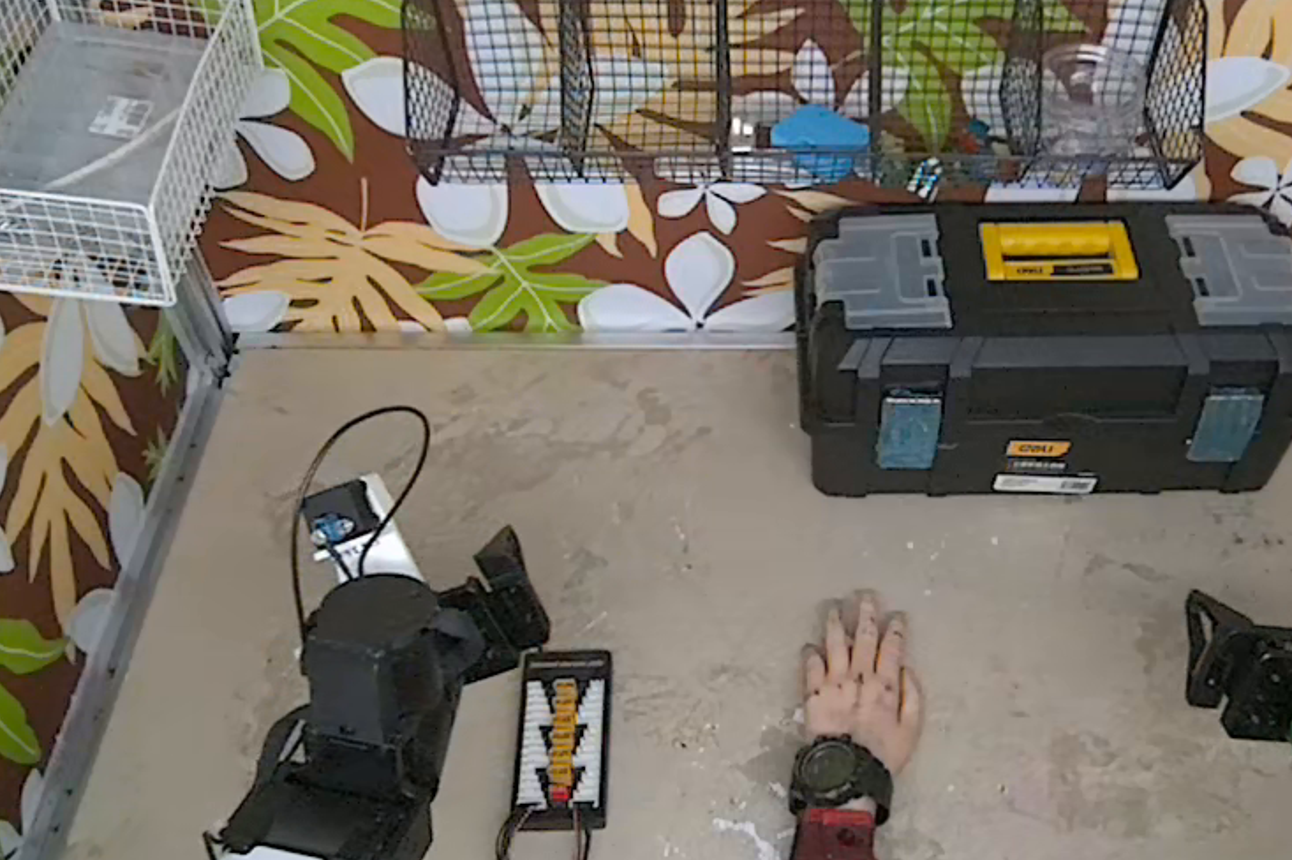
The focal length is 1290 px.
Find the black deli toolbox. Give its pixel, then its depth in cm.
(945, 349), 98.7 cm
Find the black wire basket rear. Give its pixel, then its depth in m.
(679, 37), 1.005 m
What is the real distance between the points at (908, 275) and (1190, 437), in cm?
26.2
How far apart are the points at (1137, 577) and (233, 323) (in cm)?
88.5
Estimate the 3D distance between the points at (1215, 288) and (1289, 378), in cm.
9.0
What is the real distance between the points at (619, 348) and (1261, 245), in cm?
58.5
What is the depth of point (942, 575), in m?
1.069
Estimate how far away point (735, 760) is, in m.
0.964
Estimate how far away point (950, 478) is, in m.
1.082
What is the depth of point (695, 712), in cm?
98.6
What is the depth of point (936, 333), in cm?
99.0
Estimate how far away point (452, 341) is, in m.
1.275
